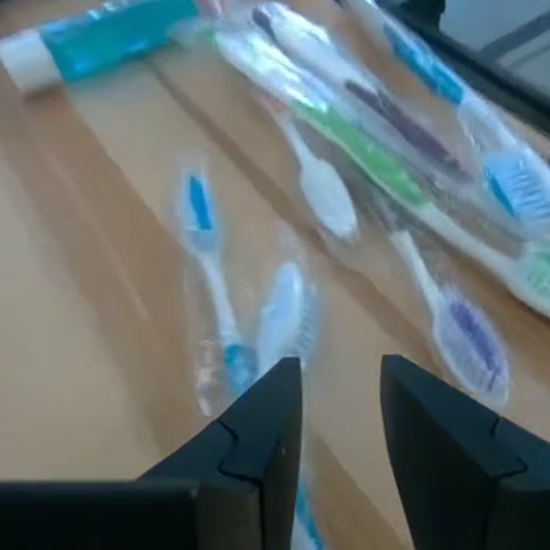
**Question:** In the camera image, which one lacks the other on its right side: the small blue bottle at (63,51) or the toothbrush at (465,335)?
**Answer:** the toothbrush

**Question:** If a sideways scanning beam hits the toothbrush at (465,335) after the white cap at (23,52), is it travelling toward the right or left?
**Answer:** right

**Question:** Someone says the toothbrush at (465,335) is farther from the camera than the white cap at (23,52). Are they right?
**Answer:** no

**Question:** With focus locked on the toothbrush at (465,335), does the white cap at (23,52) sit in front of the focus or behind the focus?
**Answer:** behind the focus

